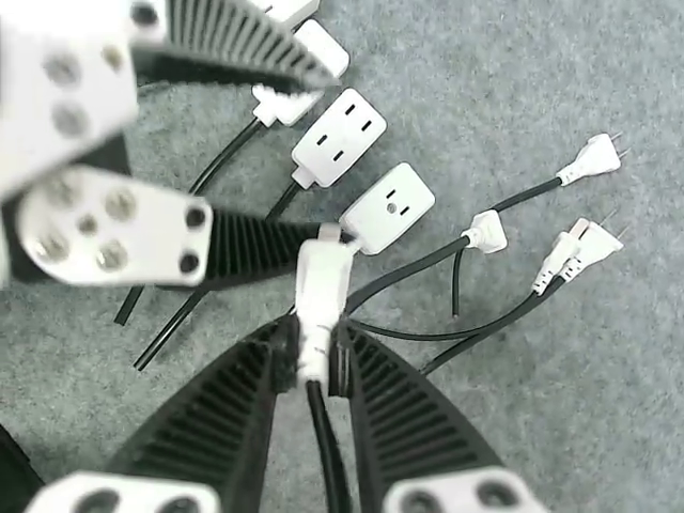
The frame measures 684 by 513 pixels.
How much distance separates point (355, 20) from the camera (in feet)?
0.910

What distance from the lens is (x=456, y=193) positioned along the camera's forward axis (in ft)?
0.940

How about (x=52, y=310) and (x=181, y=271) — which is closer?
(x=181, y=271)

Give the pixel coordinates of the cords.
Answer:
(416, 267)

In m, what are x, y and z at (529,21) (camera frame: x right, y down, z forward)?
(0.109, -0.144, 0.297)

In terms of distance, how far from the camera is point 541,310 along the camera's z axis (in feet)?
0.970

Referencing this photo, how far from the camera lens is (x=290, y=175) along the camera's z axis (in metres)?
0.270

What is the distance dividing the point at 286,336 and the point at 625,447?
0.931 ft

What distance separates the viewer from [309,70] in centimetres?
14.5

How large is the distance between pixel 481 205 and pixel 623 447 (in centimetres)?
17.8

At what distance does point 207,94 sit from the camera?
262 millimetres

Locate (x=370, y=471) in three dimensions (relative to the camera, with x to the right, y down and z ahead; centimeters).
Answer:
(0.3, 3.6, 8.2)

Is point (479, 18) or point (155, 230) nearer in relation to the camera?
point (155, 230)

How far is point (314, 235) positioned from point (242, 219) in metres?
0.025

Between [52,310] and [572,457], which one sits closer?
[52,310]

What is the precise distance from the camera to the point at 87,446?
25.1cm

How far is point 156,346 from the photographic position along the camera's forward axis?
0.798 feet
